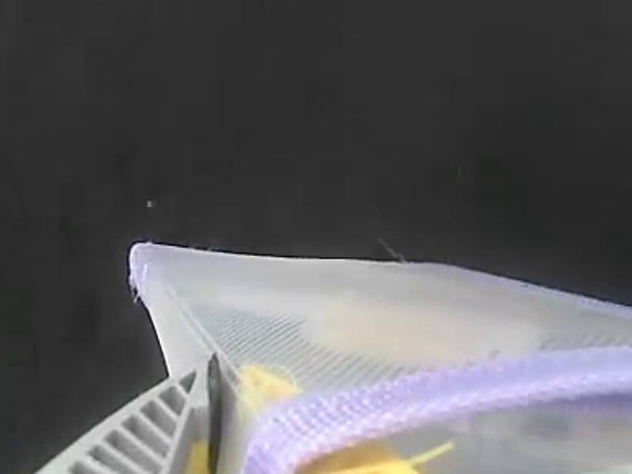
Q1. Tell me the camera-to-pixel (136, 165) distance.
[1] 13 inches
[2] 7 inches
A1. 1

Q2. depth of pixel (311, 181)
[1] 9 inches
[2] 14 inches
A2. 2

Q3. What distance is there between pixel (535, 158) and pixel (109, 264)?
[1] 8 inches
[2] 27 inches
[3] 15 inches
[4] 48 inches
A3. 1

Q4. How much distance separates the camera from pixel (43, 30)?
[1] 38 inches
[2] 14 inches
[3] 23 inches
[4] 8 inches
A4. 2

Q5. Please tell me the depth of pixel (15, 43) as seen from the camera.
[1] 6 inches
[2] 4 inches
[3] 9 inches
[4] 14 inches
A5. 4

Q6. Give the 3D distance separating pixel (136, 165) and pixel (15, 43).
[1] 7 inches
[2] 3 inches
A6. 2

